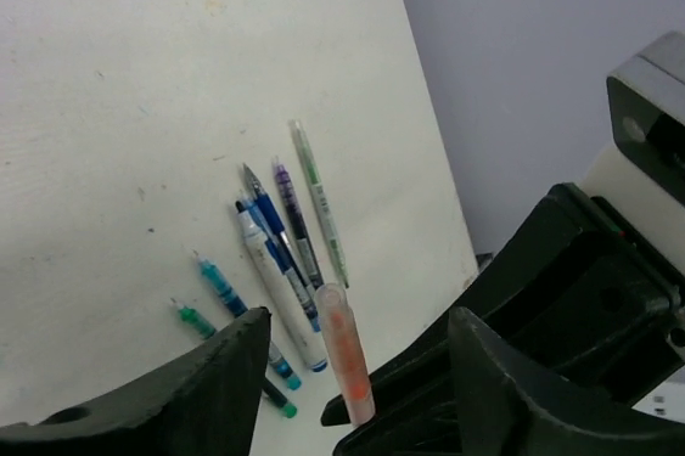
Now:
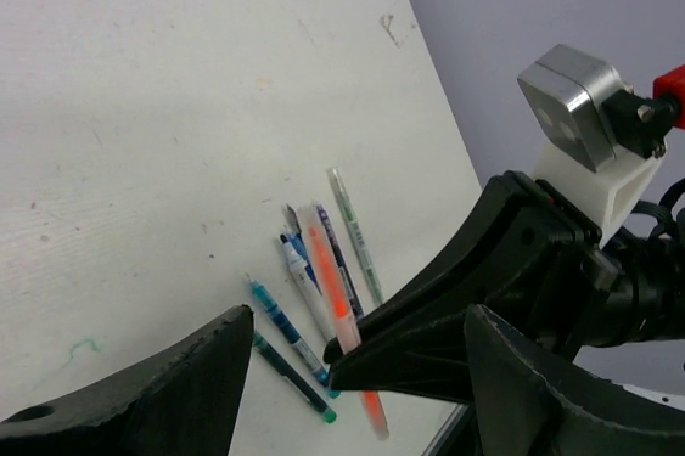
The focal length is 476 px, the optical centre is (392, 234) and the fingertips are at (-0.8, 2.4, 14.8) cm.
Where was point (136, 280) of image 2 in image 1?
[49, 264]
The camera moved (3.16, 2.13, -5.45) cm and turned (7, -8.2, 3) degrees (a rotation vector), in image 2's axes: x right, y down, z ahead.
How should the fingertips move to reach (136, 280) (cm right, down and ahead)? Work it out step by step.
In image 1: (49, 264)
Lens distortion: small
Without the rotation = (49, 264) rotated by (-7, 8.2, -3) degrees = (142, 333)
Parallax in y = 333 - 280 = 53 px
Pixels from centre = 333 - 234 = 99 px
Depth = (focal length * move down - pixels from centre * move ahead) / parallax = (476 * 2.13 - 99 * (-5.45)) / 53 = (1013.88 - (-539.55)) / 53 = 1553.43 / 53 = 29.3 cm
Right of the camera = (x - centre x) * depth / focal length = (136 - 392) * 29.3 / 476 = -15.8 cm
Down from the camera = (y - centre y) * depth / focal length = (280 - 234) * 29.3 / 476 = 2.8 cm
From the fingertips = (right, down, depth) - fingertips = (-15.8, 2.8, 29.3) - (-0.8, 2.4, 14.8) = (-15.0, 0.4, 14.5) cm
Between the fingers? no
